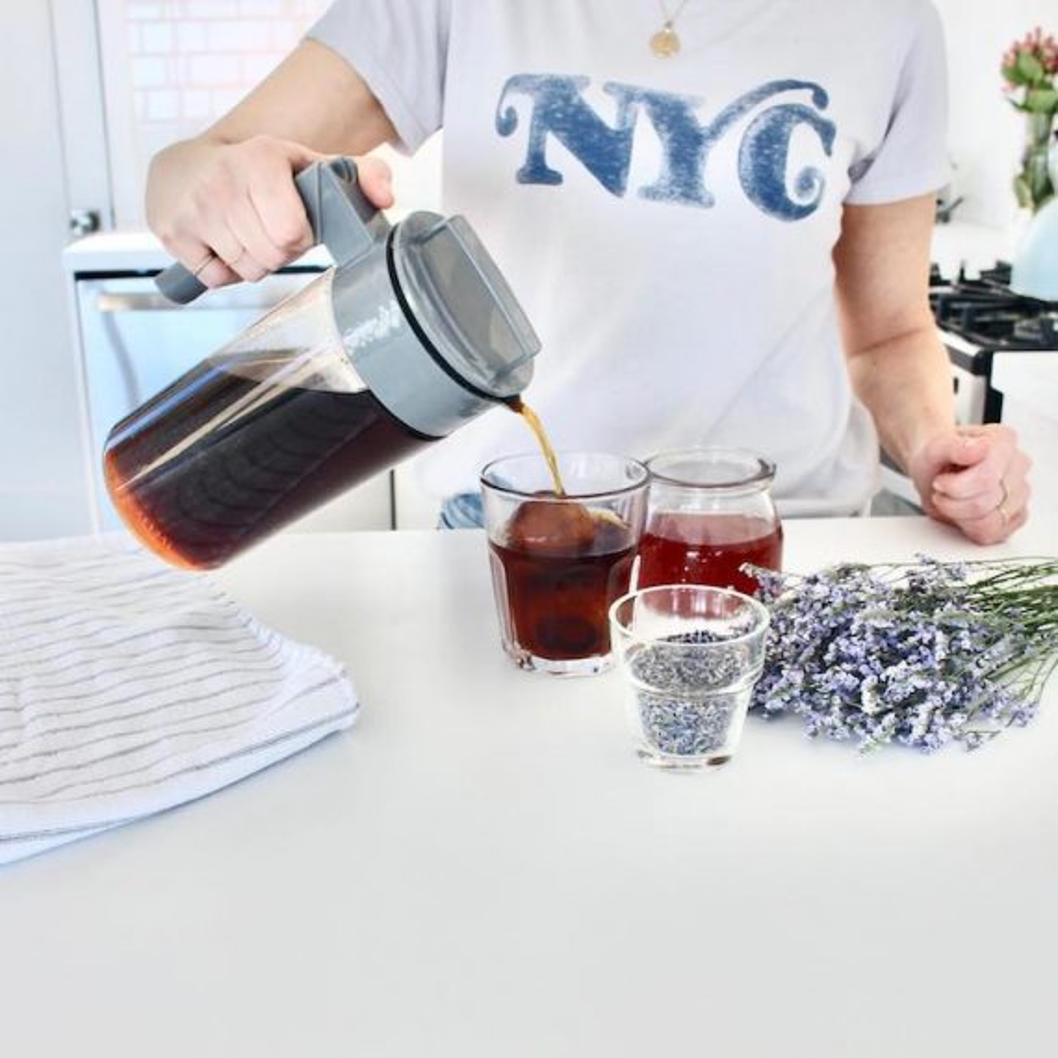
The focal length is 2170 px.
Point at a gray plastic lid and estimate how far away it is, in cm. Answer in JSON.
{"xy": [463, 305], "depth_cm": 98.1}
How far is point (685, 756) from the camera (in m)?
1.03
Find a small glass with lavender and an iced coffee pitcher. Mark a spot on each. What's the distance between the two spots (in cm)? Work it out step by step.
Small glass with lavender: at (687, 670), depth ≈ 103.9 cm
Iced coffee pitcher: at (323, 381), depth ≈ 102.5 cm
Gap in the image plane ≈ 22.1 cm
Depth gap = 103.9 - 102.5 = 1.4 cm
Total distance = √(gap in the image plane² + depth gap²) = √(22.1² + 1.4²) = 22.1 cm
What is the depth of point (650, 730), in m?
1.03
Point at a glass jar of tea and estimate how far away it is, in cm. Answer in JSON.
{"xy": [709, 518], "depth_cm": 115.4}
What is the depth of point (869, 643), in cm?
103.6
